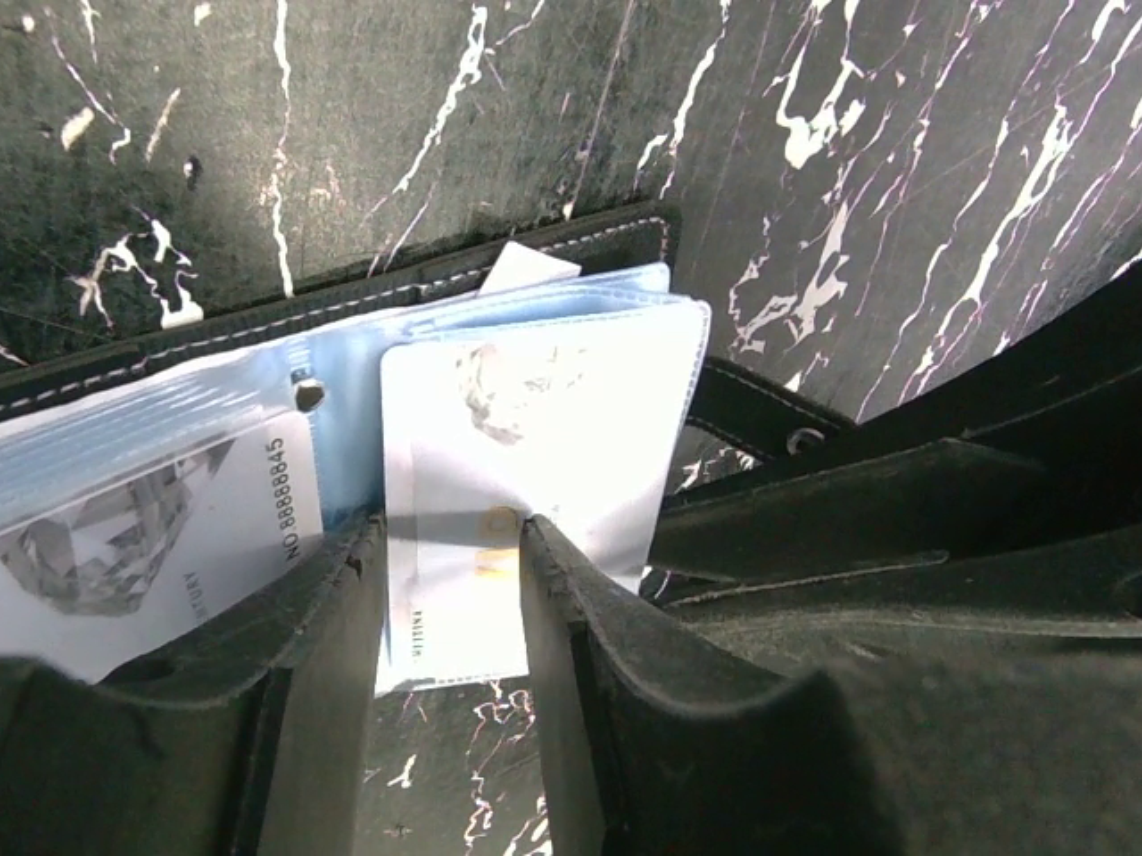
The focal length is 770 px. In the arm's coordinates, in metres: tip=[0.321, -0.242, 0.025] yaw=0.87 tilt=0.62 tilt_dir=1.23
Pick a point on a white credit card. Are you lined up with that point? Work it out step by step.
White credit card: pixel (534, 411)
Going straight down, the gripper lands at: (448, 526)
Error right in the picture: about 0.013 m
Error up in the picture: about 0.028 m
Picture right, in the arm's axes = (cos(yaw), sin(yaw)) = (cos(0.87), sin(0.87)) = (0.645, 0.764)
Picture up, in the arm's axes = (-sin(yaw), cos(yaw)) = (-0.764, 0.645)
Move = error right * picture right + error up * picture up = 0.013 * (0.645, 0.764) + 0.028 * (-0.764, 0.645) = (-0.013, 0.028) m
New position = tip + move = (0.321, -0.242) + (-0.013, 0.028) = (0.308, -0.214) m
Length of the move = sqrt((-0.013)^2 + 0.028^2) = 0.031 m
Lined up (within 0.02 m)? 0.031 >= 0.02, so no
